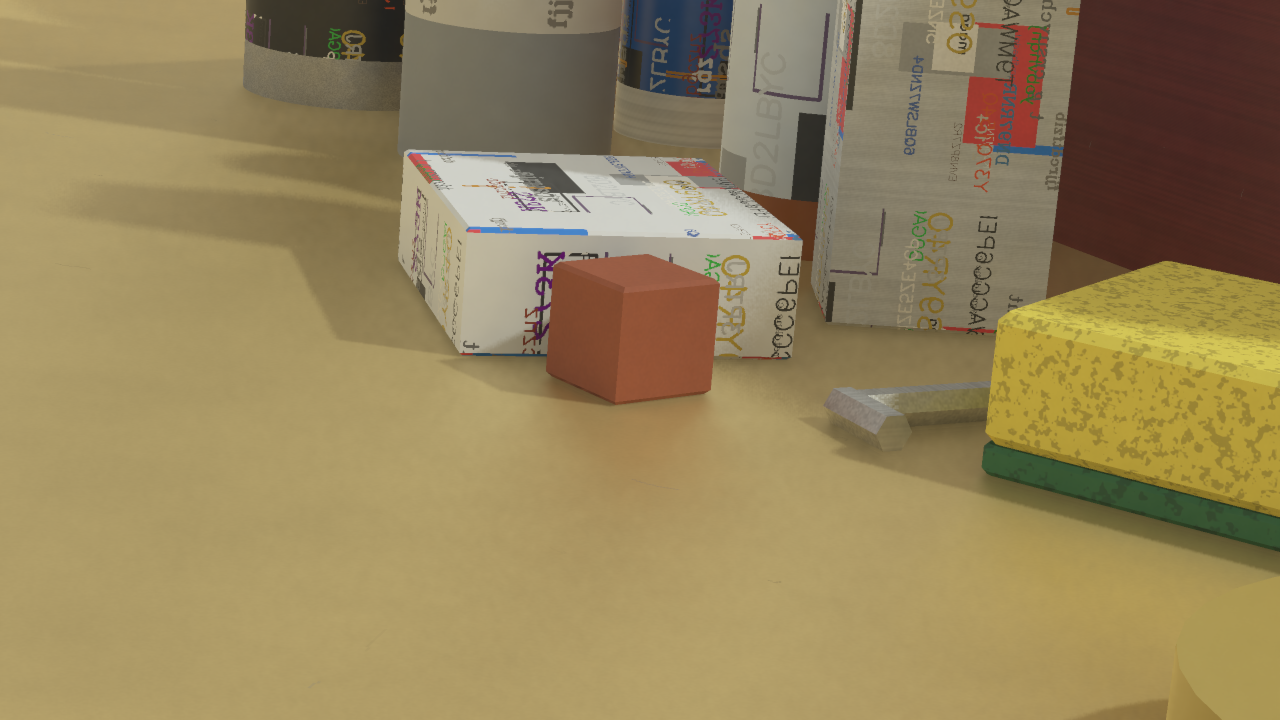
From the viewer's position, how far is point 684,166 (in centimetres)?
67.7

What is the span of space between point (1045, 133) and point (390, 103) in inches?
11.08

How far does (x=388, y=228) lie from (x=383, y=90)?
0.161 metres

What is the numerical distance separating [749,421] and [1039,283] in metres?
0.109

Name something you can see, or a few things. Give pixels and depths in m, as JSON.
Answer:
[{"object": "block", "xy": [632, 328], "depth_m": 0.571}]

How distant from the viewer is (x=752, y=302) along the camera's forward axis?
0.613 m

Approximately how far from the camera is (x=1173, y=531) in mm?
522

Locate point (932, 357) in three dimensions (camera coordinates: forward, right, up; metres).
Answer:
(0.631, 0.064, 0.001)

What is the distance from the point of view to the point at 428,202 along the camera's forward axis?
2.096 feet

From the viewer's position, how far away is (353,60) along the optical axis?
0.861m

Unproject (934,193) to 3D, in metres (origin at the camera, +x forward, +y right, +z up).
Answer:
(0.644, 0.066, 0.037)

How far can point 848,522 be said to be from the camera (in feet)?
1.681

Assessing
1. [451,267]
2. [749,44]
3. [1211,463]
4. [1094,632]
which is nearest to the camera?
[1094,632]

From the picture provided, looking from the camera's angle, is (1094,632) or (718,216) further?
(718,216)

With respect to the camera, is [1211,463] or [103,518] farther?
[1211,463]

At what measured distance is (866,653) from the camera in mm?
449

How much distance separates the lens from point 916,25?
2.082 ft

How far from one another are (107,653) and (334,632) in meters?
0.035
